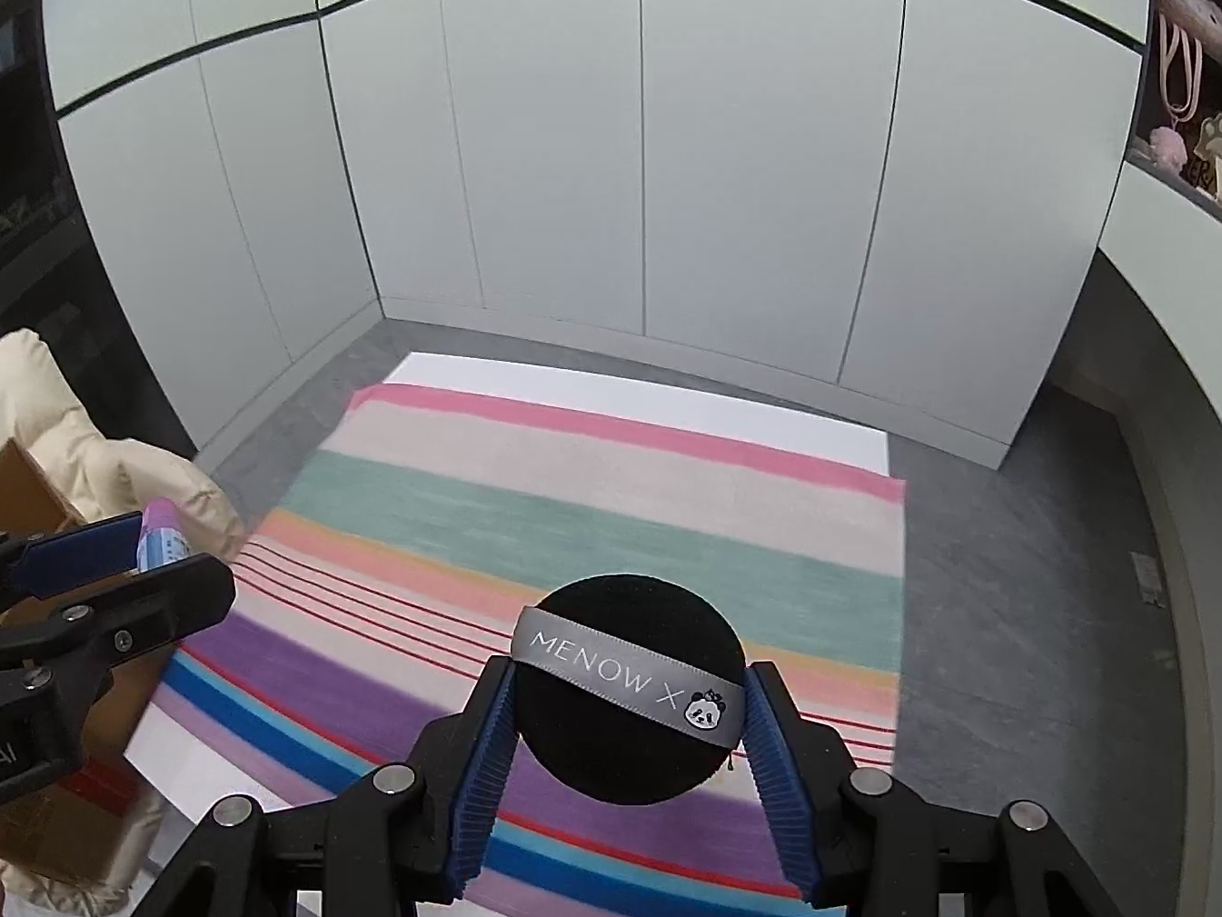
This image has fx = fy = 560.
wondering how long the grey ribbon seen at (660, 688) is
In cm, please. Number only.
5.0
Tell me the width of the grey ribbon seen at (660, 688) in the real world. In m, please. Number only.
0.012
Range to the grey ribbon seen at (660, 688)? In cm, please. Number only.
10.6
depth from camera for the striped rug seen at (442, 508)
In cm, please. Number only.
45.6
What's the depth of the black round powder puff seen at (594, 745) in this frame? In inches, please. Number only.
4.2
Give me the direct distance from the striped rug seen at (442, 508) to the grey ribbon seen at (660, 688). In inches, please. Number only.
15.3
